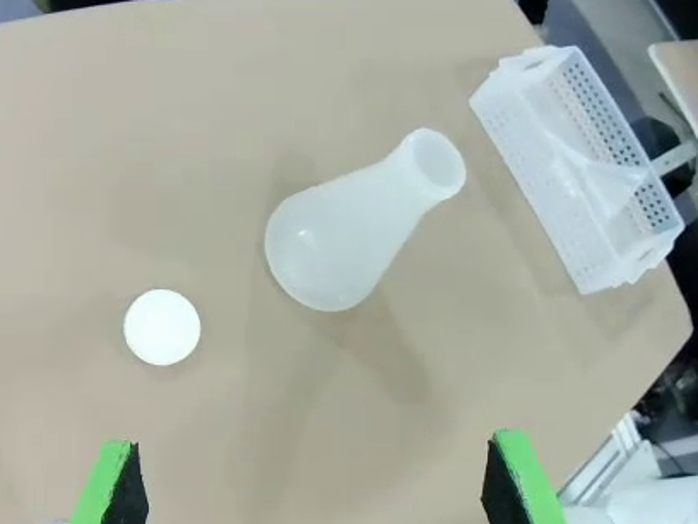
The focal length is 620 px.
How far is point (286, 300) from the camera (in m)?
0.487
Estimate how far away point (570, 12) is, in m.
2.997
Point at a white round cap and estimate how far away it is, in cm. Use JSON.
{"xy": [159, 319], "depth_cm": 42.1}
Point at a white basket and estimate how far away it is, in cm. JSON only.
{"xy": [620, 213], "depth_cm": 76.3}
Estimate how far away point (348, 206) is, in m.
0.411
